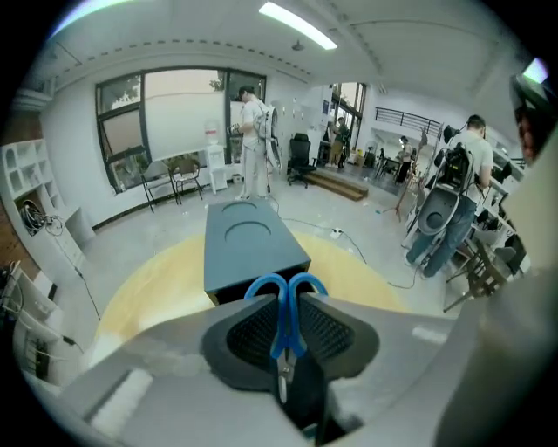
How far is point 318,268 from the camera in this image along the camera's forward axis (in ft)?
0.922

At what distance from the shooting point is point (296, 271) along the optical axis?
0.654 ft

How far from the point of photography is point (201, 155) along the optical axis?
2.384 metres

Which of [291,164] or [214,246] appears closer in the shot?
[214,246]

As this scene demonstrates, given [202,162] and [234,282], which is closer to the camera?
[234,282]

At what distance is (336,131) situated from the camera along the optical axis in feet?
10.581

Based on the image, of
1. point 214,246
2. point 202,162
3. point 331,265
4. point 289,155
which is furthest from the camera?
point 289,155

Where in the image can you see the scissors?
(281,333)

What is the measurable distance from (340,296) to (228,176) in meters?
3.015

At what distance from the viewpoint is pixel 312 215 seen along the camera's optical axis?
1884 millimetres

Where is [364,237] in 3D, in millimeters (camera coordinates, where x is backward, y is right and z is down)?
(-1573, 1071, 131)

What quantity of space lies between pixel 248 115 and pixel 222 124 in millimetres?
1543

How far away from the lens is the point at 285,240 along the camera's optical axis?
236mm

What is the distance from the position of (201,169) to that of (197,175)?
0.498m

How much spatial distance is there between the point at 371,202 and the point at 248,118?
2.782m

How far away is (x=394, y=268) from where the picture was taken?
1188 millimetres

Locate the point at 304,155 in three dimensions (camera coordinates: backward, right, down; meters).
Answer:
(-2.775, 0.494, -1.643)

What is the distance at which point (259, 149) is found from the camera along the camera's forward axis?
5.344ft
